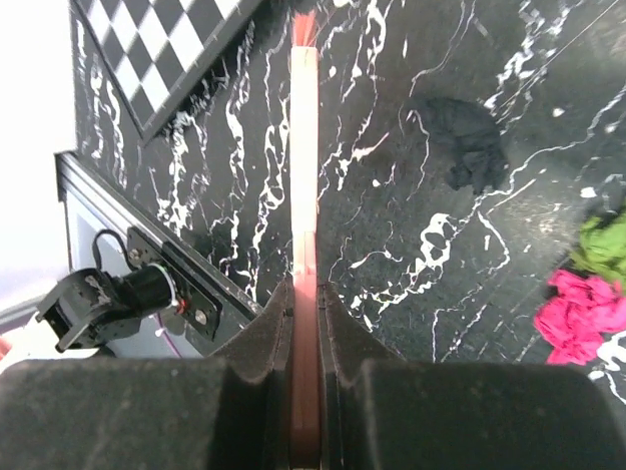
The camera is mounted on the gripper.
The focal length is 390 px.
the spot at 207,278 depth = 48.5 cm
the spot at 508,215 to the spot at 391,256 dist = 9.3 cm
the spot at 495,109 ↔ the spot at 61,365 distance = 25.9 cm
the spot at 495,109 z-depth = 23.8 cm
the spot at 376,230 distance from viewpoint = 31.5 cm
the spot at 61,365 z distance from camera = 3.3 cm
closest to lens, the spot at 508,215 or the spot at 391,256 = The spot at 508,215
the spot at 207,278 → the spot at 376,230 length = 25.4 cm
